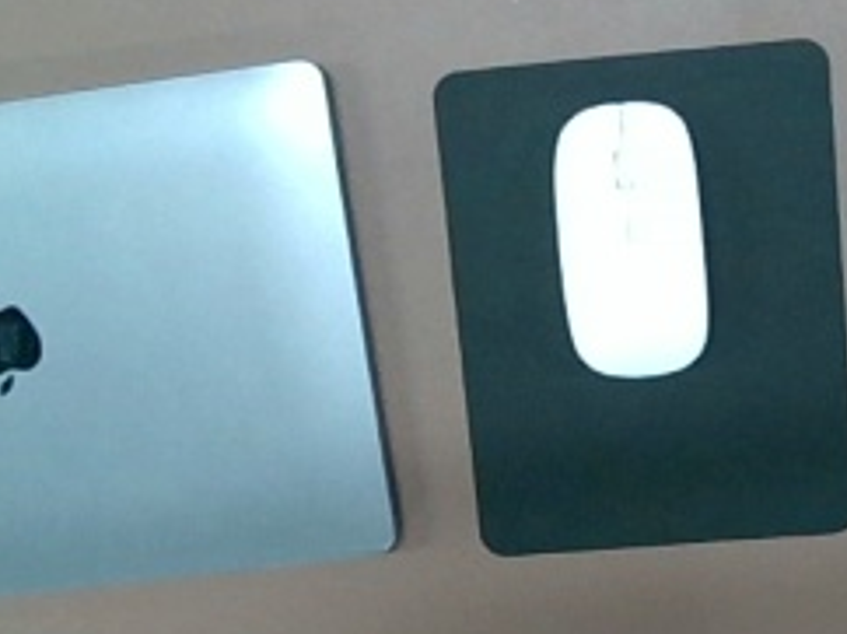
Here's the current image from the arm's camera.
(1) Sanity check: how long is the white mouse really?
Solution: 11.5 centimeters
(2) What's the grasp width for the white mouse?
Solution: 6.0 centimeters
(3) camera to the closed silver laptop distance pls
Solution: 57.6 centimeters
